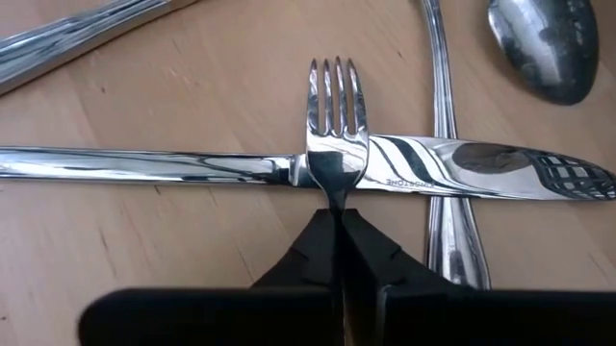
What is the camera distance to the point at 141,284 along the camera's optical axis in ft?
0.320

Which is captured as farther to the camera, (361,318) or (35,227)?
(35,227)

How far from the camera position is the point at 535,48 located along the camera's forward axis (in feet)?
0.352

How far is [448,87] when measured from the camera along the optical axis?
10.6 cm

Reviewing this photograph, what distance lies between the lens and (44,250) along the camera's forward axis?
0.099 meters

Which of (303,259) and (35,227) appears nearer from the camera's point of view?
(303,259)

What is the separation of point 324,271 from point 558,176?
85 mm

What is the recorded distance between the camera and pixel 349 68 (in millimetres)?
108

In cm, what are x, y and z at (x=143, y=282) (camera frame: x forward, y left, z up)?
(9.7, 5.1, -3.5)

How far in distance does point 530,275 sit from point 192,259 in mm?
107

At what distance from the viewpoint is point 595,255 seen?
99mm

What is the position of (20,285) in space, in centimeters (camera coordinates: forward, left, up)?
(9.7, 9.0, -3.6)

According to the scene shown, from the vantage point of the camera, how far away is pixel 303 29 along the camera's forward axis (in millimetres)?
113

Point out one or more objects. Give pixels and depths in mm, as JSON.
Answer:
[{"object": "long knife", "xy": [155, 163], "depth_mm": 100}]

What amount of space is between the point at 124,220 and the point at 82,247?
0.016m

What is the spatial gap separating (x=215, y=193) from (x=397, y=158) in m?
0.060

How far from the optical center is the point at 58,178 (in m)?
0.100
